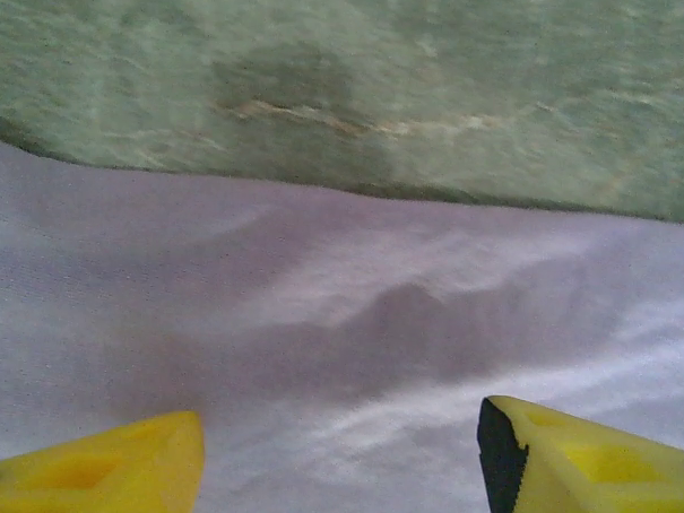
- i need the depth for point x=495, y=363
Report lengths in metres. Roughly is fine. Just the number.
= 0.12
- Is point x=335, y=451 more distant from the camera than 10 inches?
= no
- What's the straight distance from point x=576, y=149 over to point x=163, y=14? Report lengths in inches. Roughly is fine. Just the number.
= 4
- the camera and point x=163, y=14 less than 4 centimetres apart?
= no
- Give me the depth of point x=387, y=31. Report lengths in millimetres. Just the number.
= 89
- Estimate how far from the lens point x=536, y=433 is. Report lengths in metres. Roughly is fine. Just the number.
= 0.07
